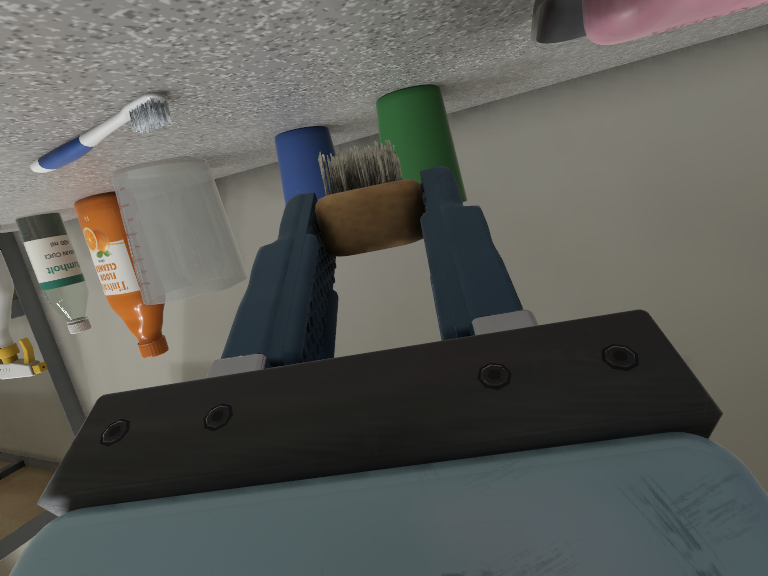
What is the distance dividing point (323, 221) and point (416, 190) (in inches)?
1.21

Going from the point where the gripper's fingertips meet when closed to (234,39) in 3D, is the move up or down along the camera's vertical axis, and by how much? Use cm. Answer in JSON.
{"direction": "up", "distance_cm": 8.6}

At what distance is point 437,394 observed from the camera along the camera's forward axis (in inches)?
2.40

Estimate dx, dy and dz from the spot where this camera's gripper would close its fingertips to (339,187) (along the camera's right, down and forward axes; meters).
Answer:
(-0.012, -0.007, -0.013)

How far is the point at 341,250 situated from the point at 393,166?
32mm

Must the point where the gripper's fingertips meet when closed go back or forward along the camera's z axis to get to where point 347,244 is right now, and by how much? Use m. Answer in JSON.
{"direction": "back", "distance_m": 0.021}

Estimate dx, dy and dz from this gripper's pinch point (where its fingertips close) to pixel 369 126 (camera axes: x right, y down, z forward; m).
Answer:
(-0.014, -0.164, 0.340)

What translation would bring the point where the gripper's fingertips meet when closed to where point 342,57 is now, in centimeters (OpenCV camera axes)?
(-2.1, -10.6, 8.9)

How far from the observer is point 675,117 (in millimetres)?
431

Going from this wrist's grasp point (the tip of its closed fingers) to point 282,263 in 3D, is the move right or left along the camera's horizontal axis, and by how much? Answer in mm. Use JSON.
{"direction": "left", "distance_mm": 24}

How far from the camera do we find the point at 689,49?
41.2 cm

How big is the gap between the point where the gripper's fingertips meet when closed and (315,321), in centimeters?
5.3

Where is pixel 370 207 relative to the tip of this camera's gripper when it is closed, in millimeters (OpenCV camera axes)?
(-1, 2, -24)

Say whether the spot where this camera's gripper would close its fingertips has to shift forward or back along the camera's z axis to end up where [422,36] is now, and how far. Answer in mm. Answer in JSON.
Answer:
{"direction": "forward", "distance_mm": 82}

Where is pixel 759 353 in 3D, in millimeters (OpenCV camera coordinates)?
(412, 72, 458)

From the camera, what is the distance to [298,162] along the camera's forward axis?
41.9cm

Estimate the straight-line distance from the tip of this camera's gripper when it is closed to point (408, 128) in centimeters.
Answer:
22.2

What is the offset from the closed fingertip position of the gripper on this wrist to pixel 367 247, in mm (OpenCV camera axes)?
(-2, 14, -21)

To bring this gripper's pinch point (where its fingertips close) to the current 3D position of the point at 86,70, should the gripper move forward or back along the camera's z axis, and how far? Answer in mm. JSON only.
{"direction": "forward", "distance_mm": 38}

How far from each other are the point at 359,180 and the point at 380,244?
0.03 meters
